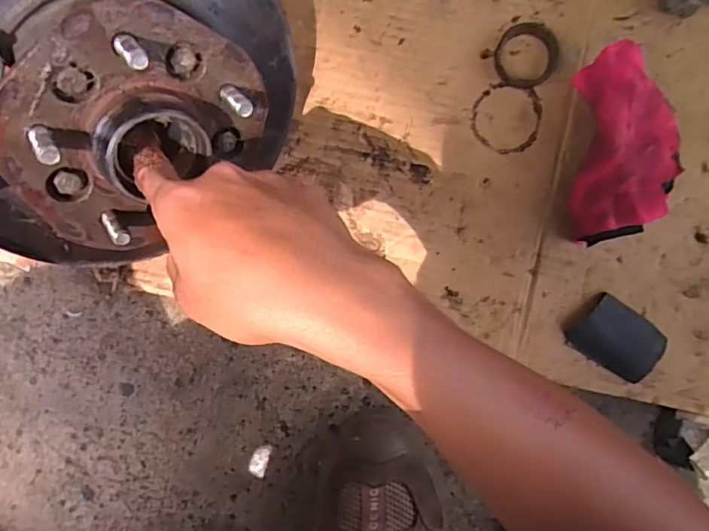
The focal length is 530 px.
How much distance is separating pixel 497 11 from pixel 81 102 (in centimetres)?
32.8

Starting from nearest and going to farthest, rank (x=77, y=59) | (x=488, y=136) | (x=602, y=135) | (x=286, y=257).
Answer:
(x=286, y=257) < (x=77, y=59) < (x=602, y=135) < (x=488, y=136)

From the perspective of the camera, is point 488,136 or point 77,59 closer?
point 77,59

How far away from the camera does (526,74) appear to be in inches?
17.26

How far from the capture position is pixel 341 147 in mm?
451

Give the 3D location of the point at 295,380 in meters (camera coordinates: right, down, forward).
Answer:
(-0.052, 0.102, 0.472)

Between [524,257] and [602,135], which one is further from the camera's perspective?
[524,257]

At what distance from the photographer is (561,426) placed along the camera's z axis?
0.243 metres

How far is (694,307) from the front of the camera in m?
0.443

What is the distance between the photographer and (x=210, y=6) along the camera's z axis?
34.0 cm

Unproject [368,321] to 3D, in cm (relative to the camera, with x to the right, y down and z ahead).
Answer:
(0.6, 2.4, 22.7)

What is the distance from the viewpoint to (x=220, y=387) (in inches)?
18.53

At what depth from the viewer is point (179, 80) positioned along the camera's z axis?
1.026 ft

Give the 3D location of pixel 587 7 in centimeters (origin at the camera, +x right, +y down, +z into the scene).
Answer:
(18.9, -20.9, 43.3)

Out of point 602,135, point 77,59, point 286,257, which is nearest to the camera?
point 286,257

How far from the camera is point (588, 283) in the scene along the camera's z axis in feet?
1.475

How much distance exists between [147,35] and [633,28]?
1.229 feet

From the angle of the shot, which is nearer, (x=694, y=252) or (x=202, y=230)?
(x=202, y=230)

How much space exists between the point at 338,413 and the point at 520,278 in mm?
198

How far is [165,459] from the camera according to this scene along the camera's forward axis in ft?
1.552

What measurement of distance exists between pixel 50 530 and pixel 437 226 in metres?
0.435

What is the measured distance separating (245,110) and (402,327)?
171 millimetres

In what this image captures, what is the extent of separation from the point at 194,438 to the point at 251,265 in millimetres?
296
